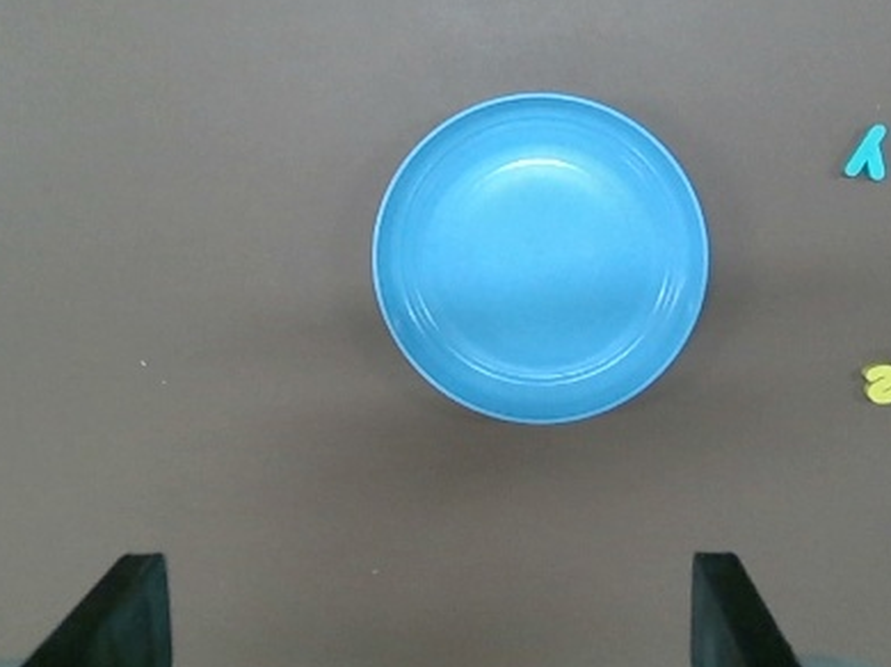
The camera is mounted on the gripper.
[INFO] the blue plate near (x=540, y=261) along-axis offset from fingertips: 15.0 inches.
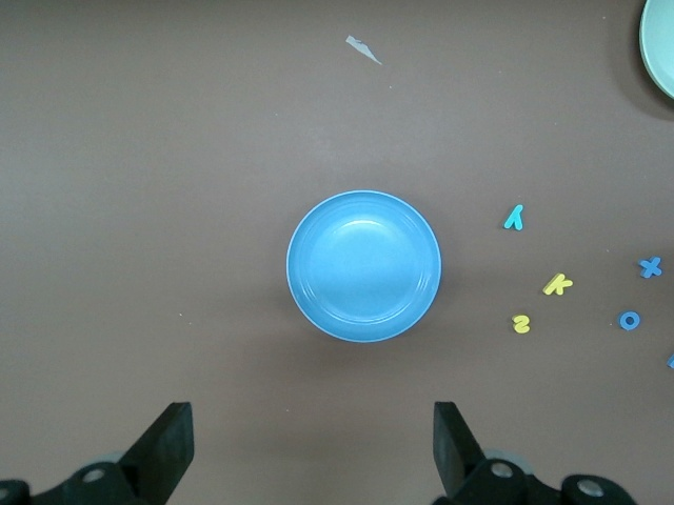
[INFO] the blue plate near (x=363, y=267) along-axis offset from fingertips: 15.0 inches.
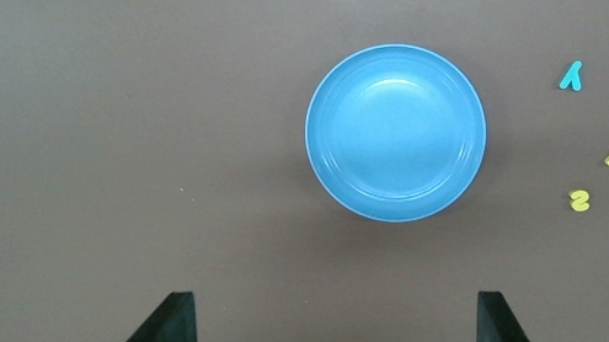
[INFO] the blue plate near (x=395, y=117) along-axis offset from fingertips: 14.9 inches.
